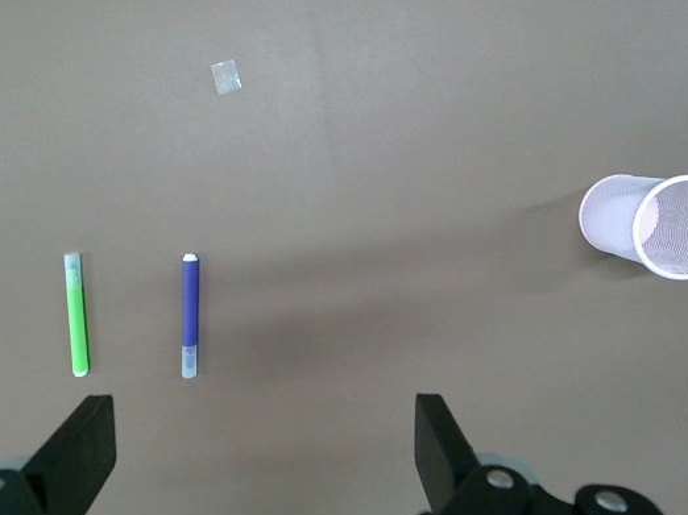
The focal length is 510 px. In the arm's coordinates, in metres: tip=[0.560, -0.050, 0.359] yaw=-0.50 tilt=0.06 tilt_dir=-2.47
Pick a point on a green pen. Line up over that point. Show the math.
Green pen: at (73, 260)
Going straight down, the gripper lands at: (296, 224)
Error right in the picture ≈ -0.232 m
Error up in the picture ≈ -0.032 m
Picture right, in the arm's axes = (cos(yaw), sin(yaw)) = (cos(-0.50), sin(-0.50)) = (0.878, -0.479)
Picture up, in the arm's axes = (-sin(yaw), cos(yaw)) = (0.479, 0.878)
Move = error right × picture right + error up × picture up = -0.232 × (0.878, -0.479) + (-0.032) × (0.479, 0.878) = (-0.219, 0.083) m
New position = tip + move = (0.560, -0.050) + (-0.219, 0.083) = (0.341, 0.033) m
Length of the move = √((-0.219)² + 0.083²) = 0.234 m
Already lined up (within 0.02 m)? 0.234 ≥ 0.02, so no
